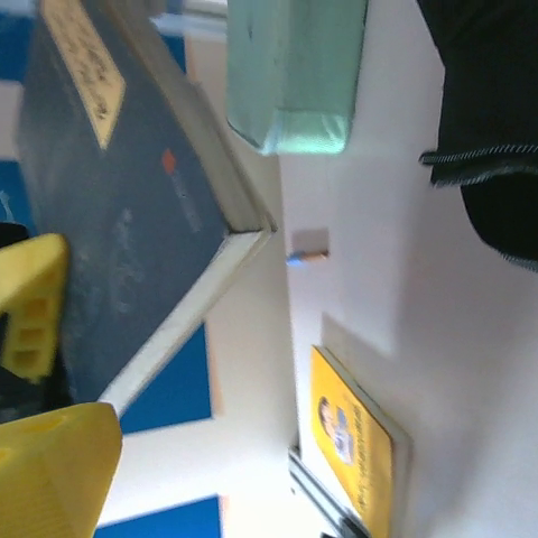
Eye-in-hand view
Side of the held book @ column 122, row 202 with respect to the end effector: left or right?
left
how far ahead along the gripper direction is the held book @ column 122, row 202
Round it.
0.07 meters
